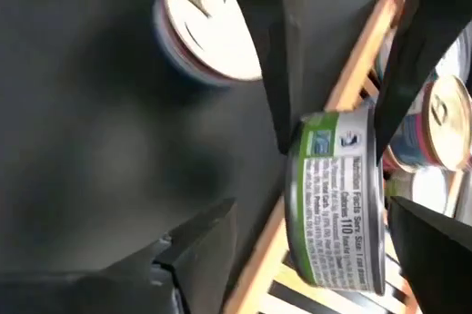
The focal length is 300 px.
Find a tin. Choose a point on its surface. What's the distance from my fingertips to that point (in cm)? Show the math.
Where the fingertips would meet: at (307, 212), depth ≈ 10.9 cm
Tin: at (334, 184), depth ≈ 10.5 cm
Forward = object depth - fingertip depth = 10.5 - 10.9 = -0.4 cm
Right of the fingertips ≈ 0.9 cm
Down from the fingertips ≈ -1.1 cm
Distance = √(forward² + right² + down²) = √((-0.4)² + 0.9² + (-1.1)²) = 1.5 cm
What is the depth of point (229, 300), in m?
0.227
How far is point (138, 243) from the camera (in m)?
0.191
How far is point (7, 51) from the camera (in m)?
0.156
